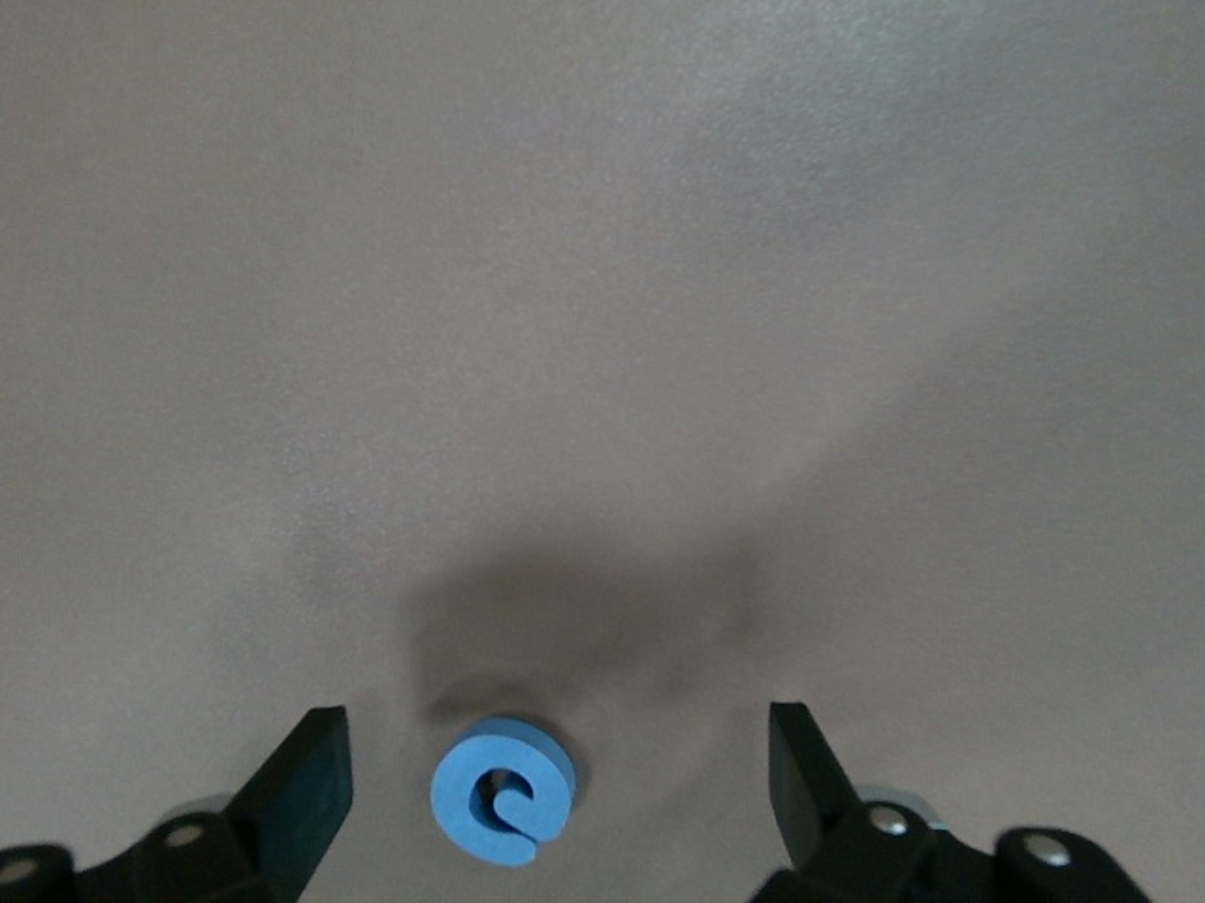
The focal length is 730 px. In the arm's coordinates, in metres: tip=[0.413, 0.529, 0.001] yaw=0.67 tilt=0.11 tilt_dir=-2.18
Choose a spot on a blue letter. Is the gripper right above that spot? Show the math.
Blue letter: at (503, 791)
Where the gripper would land: (563, 704)
Gap right in the image ≈ -0.012 m
Gap up in the image ≈ -0.016 m
Image right, in the arm's axes = (cos(yaw), sin(yaw)) = (cos(0.67), sin(0.67)) = (0.784, 0.621)
Image up, in the arm's axes = (-sin(yaw), cos(yaw)) = (-0.621, 0.784)
Move = gap right × image right + gap up × image up = -0.012 × (0.784, 0.621) + (-0.016) × (-0.621, 0.784) = (0.001, -0.020) m
Goal = tip + move = (0.413, 0.529) + (0.001, -0.020) = (0.414, 0.509) m
Length of the move = √(0.001² + (-0.020)²) = 0.02002 m
Lined up (within 0.02 m)? 0.02002 ≥ 0.02, so no
